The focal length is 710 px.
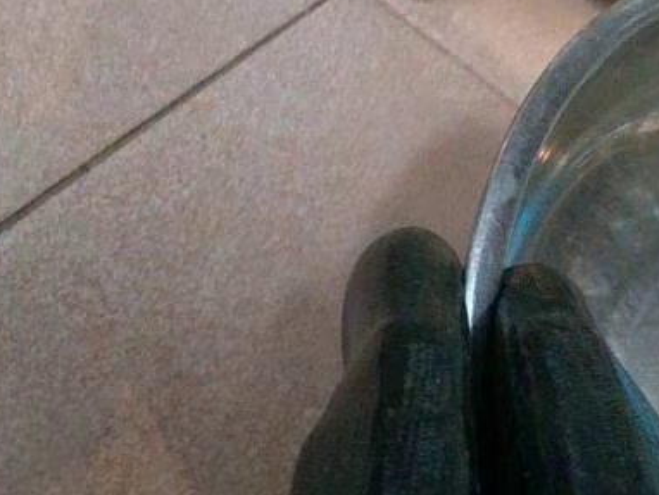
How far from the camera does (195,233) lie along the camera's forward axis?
0.465 ft

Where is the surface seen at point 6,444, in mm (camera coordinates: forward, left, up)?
(110, 48, -29)

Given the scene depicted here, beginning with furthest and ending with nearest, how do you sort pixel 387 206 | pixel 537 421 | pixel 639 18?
1. pixel 387 206
2. pixel 639 18
3. pixel 537 421

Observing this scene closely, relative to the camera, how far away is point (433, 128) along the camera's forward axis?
0.611 feet

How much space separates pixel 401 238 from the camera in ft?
0.315

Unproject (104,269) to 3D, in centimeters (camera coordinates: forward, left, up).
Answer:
(13.1, 4.0, -0.4)

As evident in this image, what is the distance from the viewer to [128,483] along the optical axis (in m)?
0.112

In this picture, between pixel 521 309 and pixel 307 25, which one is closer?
pixel 521 309

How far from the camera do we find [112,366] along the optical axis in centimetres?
12.1

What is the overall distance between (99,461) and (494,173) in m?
0.075

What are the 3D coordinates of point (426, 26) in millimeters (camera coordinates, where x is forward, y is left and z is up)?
(214, -30, 69)

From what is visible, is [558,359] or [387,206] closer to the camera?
[558,359]

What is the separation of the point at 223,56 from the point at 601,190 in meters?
0.095

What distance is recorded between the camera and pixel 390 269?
88mm

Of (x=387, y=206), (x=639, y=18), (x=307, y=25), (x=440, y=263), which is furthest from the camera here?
(x=307, y=25)

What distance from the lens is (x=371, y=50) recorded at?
0.645 feet

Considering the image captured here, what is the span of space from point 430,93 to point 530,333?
0.133m

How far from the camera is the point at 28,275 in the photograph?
0.125 m

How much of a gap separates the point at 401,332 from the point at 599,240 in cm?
8.4

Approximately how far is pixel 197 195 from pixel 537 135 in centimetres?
7.6

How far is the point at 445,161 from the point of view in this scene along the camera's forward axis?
0.179m

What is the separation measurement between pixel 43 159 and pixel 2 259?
0.075ft
